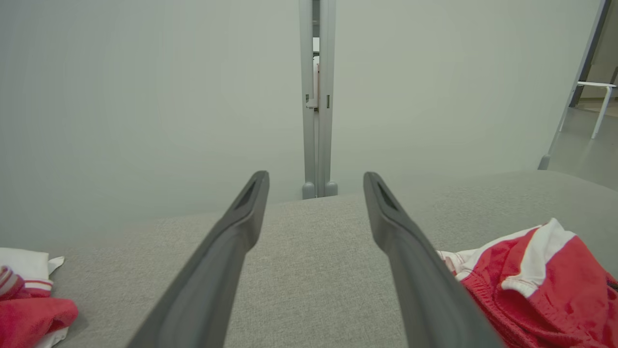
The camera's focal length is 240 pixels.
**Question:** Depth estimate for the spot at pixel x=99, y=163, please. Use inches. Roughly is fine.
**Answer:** Looks like 22 inches.

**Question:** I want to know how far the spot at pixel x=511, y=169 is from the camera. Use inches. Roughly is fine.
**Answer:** The spot at pixel x=511, y=169 sits about 35 inches away.

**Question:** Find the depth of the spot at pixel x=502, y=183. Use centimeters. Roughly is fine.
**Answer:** It's 45 centimeters away.

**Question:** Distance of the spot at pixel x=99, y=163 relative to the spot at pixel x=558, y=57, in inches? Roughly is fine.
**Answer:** My estimate is 55 inches.

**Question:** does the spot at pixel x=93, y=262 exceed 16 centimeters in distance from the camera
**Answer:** yes

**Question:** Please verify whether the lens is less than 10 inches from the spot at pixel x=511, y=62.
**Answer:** no

